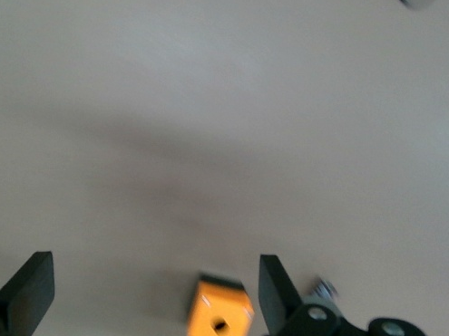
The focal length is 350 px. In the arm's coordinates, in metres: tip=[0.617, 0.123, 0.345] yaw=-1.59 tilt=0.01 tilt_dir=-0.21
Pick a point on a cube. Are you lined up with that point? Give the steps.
Cube: pixel (219, 324)
Going straight down, the gripper lands at: (172, 151)
Offset right in the picture ≈ 0.064 m
Offset up in the picture ≈ -0.241 m
Picture right, in the arm's axes = (cos(yaw), sin(yaw)) = (cos(-1.59), sin(-1.59)) = (-0.019, -1.000)
Picture up, in the arm's axes = (-sin(yaw), cos(yaw)) = (1.000, -0.019)
Move = offset right × picture right + offset up × picture up = 0.064 × (-0.019, -1.000) + (-0.241) × (1.000, -0.019) = (-0.242, -0.059) m
Goal = tip + move = (0.617, 0.123) + (-0.242, -0.059) = (0.375, 0.064) m
Length of the move = √((-0.242)² + (-0.059)²) = 0.249 m
Lined up (within 0.02 m)? 0.249 ≥ 0.02, so no
